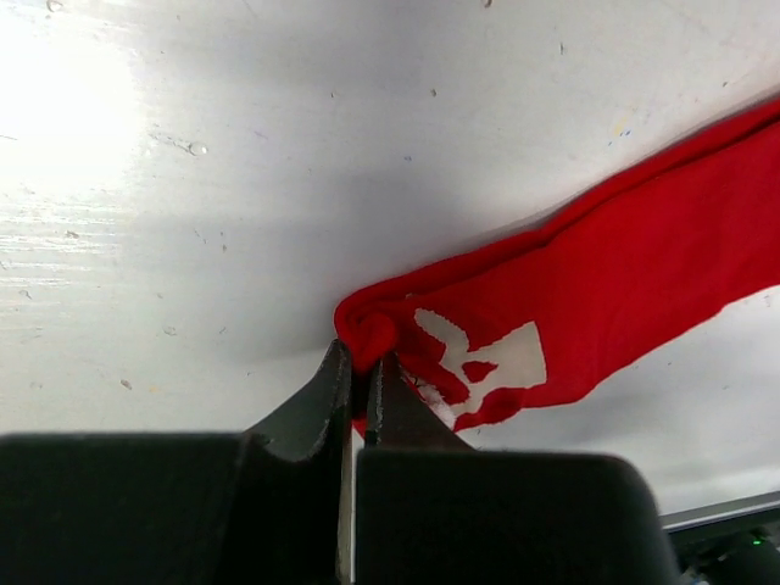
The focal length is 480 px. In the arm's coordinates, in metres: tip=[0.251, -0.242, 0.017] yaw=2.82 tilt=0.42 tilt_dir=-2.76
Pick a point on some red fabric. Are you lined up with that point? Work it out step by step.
Red fabric: pixel (673, 240)
Where the gripper would land: (360, 333)
Offset right in the image ~ 0.108 m
Offset up in the image ~ 0.023 m
Image right, in the arm's axes = (cos(yaw), sin(yaw)) = (cos(2.82), sin(2.82)) = (-0.949, 0.316)
Image up, in the arm's axes = (-sin(yaw), cos(yaw)) = (-0.316, -0.949)
Move = offset right * image right + offset up * image up = 0.108 * (-0.949, 0.316) + 0.023 * (-0.316, -0.949) = (-0.110, 0.012) m
Target = tip + move = (0.251, -0.242) + (-0.110, 0.012) = (0.141, -0.230) m
Length of the move = sqrt((-0.110)**2 + 0.012**2) = 0.111 m
Lined up (within 0.02 m)? 0.111 >= 0.02, so no
